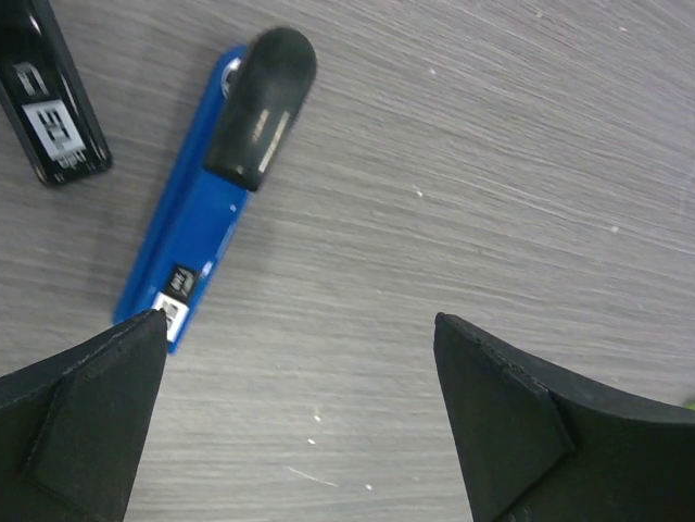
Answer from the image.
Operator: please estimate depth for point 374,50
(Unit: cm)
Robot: 26.7cm.
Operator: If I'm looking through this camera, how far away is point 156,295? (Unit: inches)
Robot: 7.5in.
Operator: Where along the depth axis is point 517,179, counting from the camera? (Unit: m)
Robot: 0.327m.
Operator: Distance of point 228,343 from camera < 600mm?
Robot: Yes.
